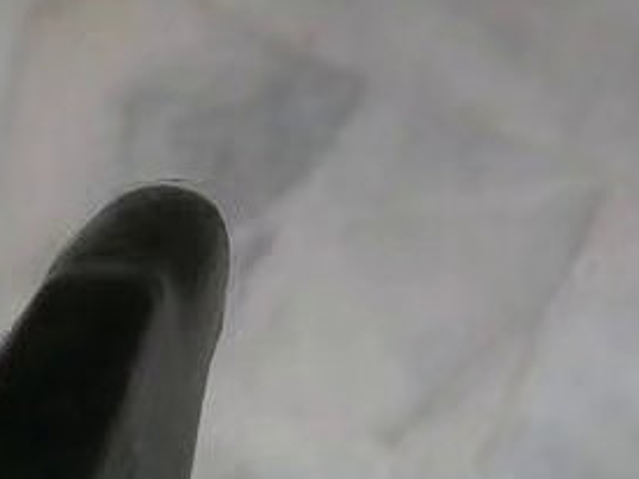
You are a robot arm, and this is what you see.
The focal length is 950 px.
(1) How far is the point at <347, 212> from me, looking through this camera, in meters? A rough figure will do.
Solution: Its depth is about 0.68 m.
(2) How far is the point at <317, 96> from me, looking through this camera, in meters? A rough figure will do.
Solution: Its depth is about 0.66 m.
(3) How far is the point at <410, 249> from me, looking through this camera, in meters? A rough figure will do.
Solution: Its depth is about 0.67 m.
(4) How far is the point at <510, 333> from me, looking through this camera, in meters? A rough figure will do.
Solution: Its depth is about 0.67 m.
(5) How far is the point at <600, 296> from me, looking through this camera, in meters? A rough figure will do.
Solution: Its depth is about 0.65 m.
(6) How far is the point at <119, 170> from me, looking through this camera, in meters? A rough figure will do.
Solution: Its depth is about 0.72 m.
